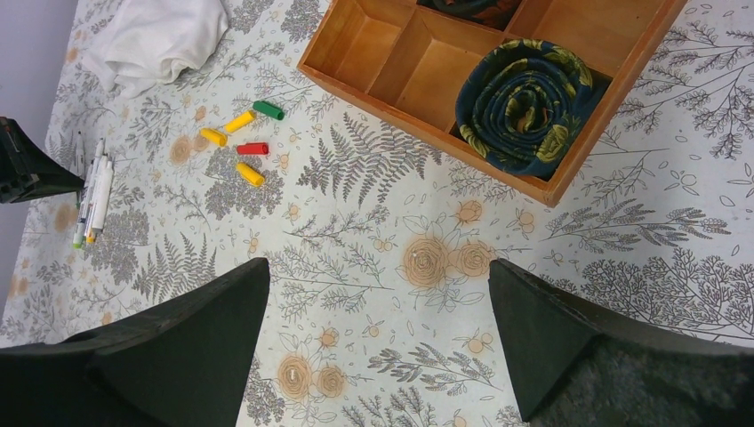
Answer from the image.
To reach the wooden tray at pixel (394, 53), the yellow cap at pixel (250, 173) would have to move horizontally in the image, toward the right.
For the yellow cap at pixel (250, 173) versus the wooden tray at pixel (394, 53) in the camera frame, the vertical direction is down.
